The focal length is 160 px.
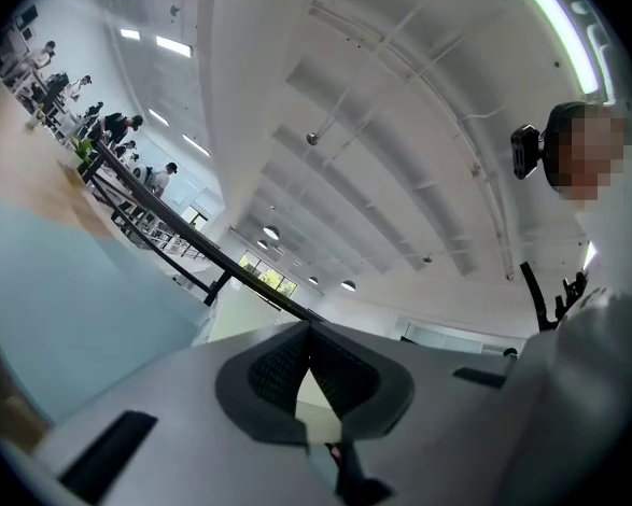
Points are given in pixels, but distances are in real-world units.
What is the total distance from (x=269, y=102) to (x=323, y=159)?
61.44 inches

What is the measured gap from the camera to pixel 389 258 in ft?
16.045

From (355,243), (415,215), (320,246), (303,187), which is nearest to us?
(415,215)

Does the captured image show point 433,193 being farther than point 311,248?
No

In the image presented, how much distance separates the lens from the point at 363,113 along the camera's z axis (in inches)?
75.16

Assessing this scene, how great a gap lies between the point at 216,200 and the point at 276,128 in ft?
10.557

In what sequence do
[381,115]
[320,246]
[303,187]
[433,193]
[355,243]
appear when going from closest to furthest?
[381,115], [433,193], [303,187], [355,243], [320,246]

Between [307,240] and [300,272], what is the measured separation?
7.271ft

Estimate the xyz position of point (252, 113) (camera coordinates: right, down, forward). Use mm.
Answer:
(-1019, -2275, 2024)

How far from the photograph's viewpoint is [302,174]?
3.791 metres

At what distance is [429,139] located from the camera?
1723 mm

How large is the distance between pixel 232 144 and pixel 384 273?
19.762 ft

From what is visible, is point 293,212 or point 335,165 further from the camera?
point 293,212

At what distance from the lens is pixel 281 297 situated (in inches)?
41.19

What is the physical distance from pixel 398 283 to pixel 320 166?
15.205 feet

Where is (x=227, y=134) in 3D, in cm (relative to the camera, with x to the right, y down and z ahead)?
(-138.9, -188.8, 200.7)

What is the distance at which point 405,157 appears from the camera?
2.199 meters

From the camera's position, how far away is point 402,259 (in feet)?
15.071

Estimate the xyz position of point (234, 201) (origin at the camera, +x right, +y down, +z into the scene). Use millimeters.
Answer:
(-2571, -1607, 4624)

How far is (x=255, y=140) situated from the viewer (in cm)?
281.4

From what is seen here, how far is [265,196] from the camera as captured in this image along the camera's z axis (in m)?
5.274

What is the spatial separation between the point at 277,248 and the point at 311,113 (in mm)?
5760

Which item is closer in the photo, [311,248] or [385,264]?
[385,264]
